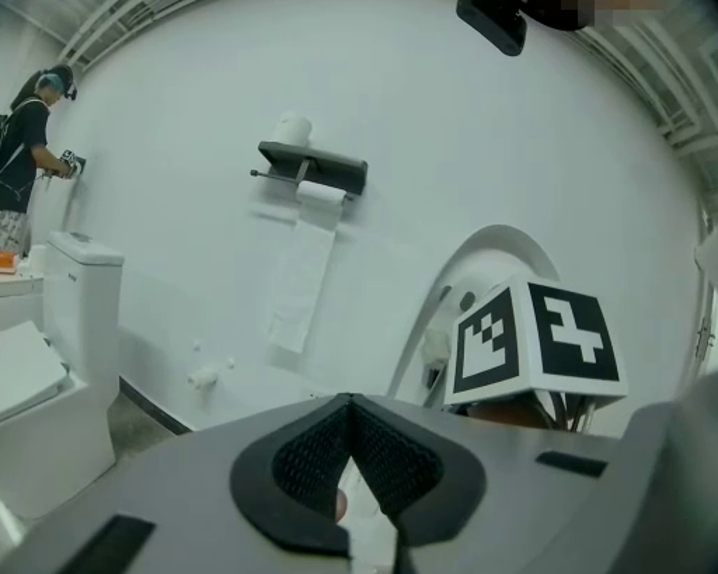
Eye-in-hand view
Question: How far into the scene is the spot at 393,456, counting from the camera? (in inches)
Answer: 2.8in

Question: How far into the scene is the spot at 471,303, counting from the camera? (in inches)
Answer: 12.2in

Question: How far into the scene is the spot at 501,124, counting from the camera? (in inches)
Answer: 20.5in

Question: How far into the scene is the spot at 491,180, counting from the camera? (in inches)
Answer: 20.7in

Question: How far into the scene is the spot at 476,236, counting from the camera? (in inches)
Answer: 14.4in

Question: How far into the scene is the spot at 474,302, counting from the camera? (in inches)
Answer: 12.5in

